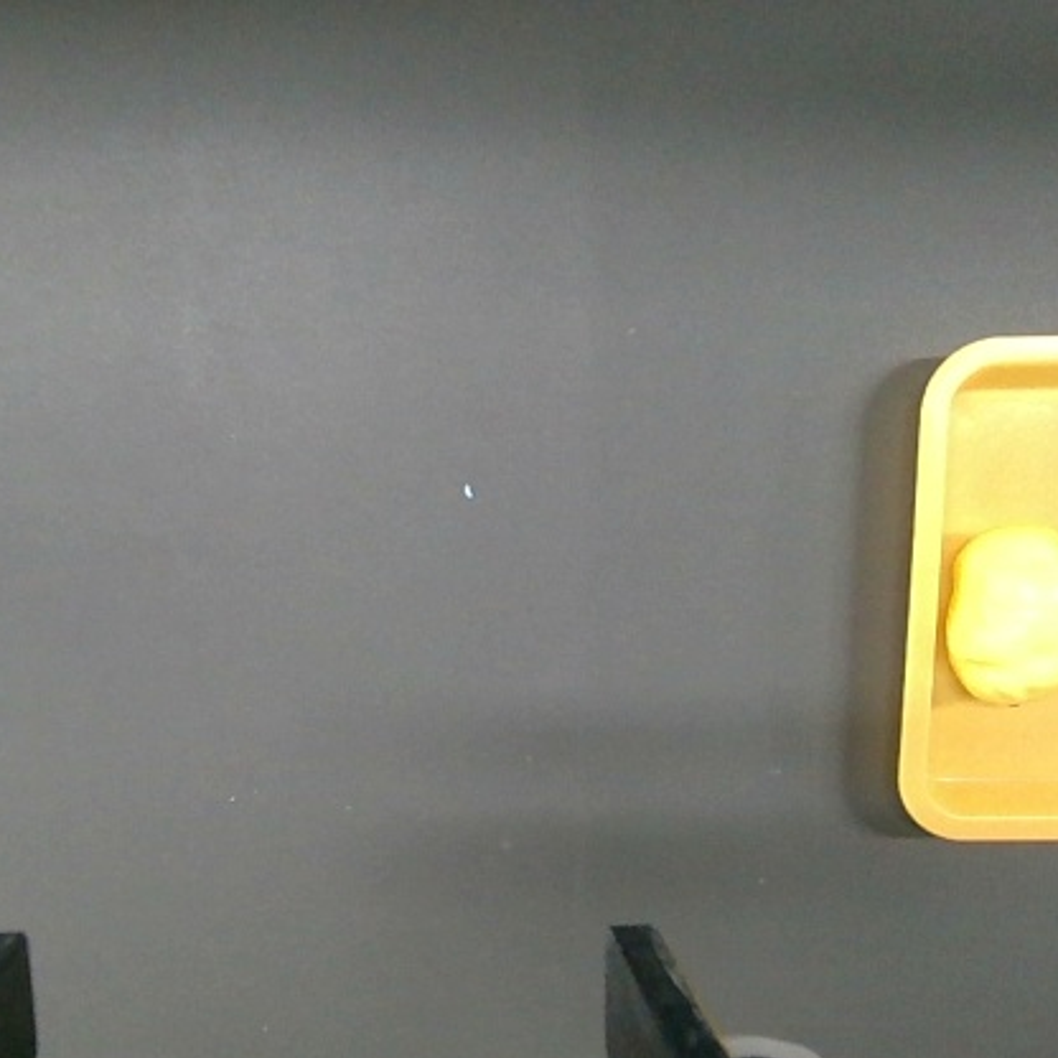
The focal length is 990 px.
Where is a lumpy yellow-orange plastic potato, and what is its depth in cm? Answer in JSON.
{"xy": [1023, 609], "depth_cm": 48.3}
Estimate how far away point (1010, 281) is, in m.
0.512
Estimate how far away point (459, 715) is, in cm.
55.9
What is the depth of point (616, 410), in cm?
53.0
